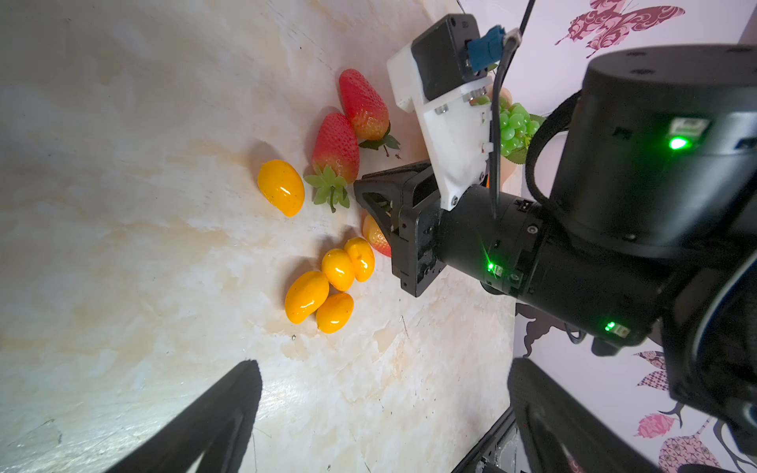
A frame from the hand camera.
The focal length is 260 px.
(1) Determine the displacement, expressed in the gripper frame, that brings the fingertips to the strawberry seen at (335, 161).
Solution: 3 cm left, 4 cm up, 14 cm forward
